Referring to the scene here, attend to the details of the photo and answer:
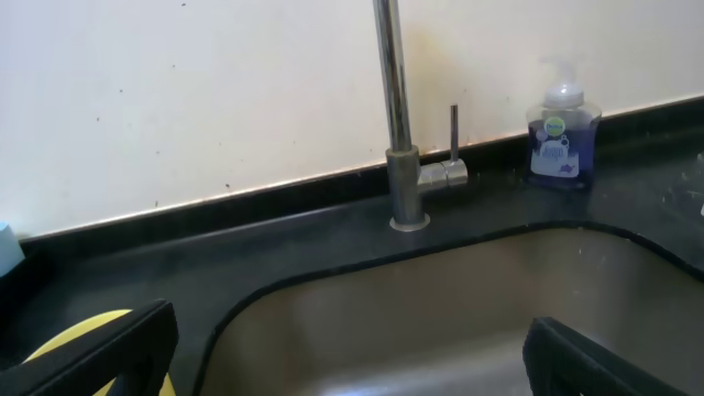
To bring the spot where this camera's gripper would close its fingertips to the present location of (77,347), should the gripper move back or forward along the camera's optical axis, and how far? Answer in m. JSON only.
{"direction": "back", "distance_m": 0.028}

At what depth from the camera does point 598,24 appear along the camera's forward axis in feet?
1.58

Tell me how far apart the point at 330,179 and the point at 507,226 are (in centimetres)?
22.8

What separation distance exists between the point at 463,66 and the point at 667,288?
33.3 cm

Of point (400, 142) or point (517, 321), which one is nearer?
point (400, 142)

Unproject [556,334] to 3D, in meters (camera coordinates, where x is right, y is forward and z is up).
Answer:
(0.049, 0.085, -0.032)

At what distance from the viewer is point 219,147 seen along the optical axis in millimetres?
470

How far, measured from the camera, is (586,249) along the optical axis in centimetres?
39.4

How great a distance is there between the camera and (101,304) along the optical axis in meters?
0.40

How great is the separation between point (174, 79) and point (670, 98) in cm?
70.7

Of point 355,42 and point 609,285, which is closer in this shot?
point 609,285

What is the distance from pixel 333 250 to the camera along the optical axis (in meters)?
0.41

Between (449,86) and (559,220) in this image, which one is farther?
(449,86)

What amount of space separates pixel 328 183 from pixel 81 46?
0.32 m

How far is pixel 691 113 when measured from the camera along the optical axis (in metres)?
0.54

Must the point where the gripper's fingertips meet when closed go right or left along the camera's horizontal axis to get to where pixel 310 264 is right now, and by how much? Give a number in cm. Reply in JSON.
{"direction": "left", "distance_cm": 4.3}

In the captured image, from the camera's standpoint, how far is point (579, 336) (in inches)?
3.24

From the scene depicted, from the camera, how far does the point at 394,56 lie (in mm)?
355

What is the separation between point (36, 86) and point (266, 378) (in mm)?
423

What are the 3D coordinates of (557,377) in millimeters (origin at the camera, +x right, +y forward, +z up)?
(49, 84, -42)

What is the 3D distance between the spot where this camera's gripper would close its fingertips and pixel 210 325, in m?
0.29

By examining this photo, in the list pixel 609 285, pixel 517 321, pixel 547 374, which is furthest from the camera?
pixel 517 321

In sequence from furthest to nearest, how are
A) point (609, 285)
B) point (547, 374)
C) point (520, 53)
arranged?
point (520, 53)
point (609, 285)
point (547, 374)

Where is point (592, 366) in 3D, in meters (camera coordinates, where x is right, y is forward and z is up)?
(0.049, 0.072, -0.033)

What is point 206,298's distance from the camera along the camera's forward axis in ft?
1.24

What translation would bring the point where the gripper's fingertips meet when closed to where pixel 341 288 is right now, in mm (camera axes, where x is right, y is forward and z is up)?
(-9, 288, -63)

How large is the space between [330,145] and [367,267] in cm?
18.5
